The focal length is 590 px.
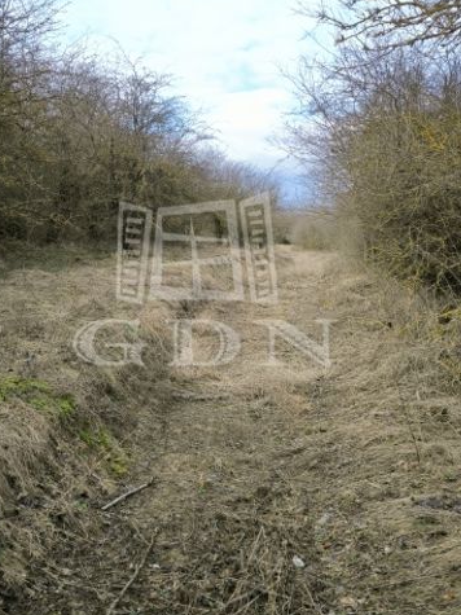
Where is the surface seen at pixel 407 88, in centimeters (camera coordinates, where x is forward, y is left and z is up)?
(977, -292, 363)

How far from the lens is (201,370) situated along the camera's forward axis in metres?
6.81

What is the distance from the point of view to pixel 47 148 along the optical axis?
1209cm

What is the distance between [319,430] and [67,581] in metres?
2.72

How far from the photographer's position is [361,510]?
3.70 meters

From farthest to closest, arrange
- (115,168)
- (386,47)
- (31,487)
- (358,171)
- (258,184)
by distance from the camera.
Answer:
(258,184) > (115,168) > (358,171) > (386,47) > (31,487)

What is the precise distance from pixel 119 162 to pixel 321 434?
38.5 feet

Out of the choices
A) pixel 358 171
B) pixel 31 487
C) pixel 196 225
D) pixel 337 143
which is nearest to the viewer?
pixel 31 487

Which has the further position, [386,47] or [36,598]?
[386,47]

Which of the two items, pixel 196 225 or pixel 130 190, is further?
pixel 196 225

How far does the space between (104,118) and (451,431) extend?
1262 centimetres

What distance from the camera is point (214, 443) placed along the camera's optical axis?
16.2ft

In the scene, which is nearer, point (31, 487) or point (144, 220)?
point (31, 487)

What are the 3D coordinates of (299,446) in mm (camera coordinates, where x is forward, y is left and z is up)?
(4846, -564, -1135)

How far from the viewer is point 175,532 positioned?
352cm

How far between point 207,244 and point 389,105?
8.63m

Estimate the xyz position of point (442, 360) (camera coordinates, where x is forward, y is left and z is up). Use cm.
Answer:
(576, -204, -51)

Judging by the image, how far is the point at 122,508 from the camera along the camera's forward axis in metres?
3.80

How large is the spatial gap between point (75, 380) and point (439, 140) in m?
5.04

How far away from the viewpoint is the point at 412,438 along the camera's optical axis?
4574 mm

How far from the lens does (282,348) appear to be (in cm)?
797

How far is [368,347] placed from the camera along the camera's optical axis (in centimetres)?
732

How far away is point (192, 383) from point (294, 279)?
837cm
